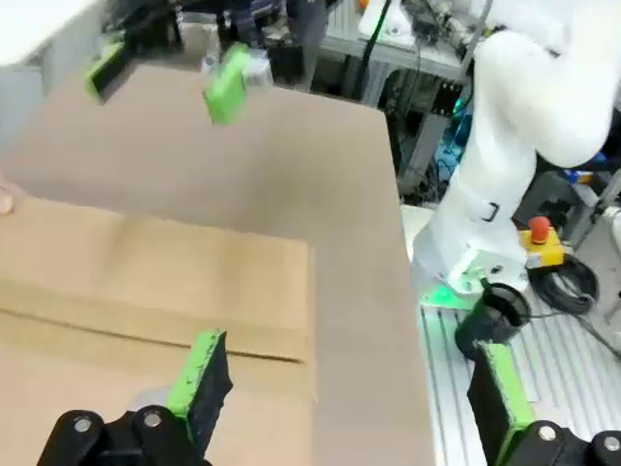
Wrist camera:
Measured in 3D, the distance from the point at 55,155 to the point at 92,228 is 30 cm.
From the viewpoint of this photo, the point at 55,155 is 58 cm away.
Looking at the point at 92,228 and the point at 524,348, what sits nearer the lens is the point at 92,228.
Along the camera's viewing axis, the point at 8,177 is 54 cm out.
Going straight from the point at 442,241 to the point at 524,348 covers 23 cm.
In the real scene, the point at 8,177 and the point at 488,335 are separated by 71 cm, point to point.
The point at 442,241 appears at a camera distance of 73 cm.
